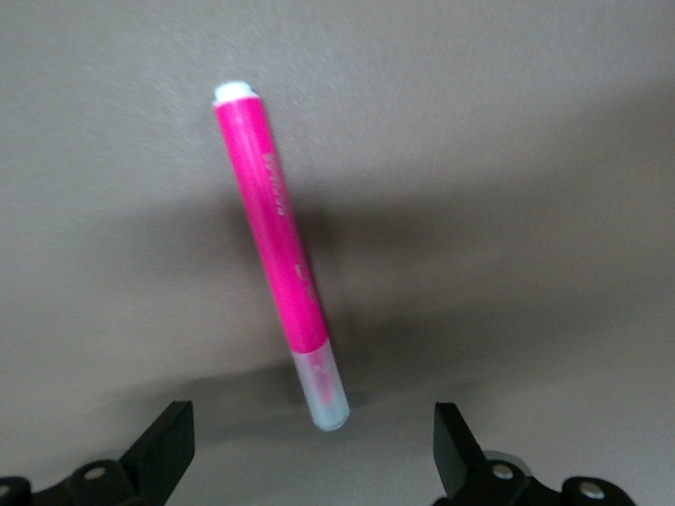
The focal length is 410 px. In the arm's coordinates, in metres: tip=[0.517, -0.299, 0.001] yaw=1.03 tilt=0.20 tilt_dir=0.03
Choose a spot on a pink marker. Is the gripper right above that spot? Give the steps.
Pink marker: pixel (239, 113)
Where the gripper would land: (315, 412)
Gap right in the image ≈ -0.020 m
Gap up in the image ≈ 0.114 m
Image right, in the arm's axes = (cos(yaw), sin(yaw)) = (cos(1.03), sin(1.03)) = (0.515, 0.857)
Image up, in the arm's axes = (-sin(yaw), cos(yaw)) = (-0.857, 0.515)
Move = gap right × image right + gap up × image up = -0.020 × (0.515, 0.857) + 0.114 × (-0.857, 0.515) = (-0.108, 0.042) m
Target = tip + move = (0.517, -0.299) + (-0.108, 0.042) = (0.409, -0.257) m
Length of the move = √((-0.108)² + 0.042²) = 0.116 m
Lined up (within 0.02 m)? 0.116 ≥ 0.02, so no
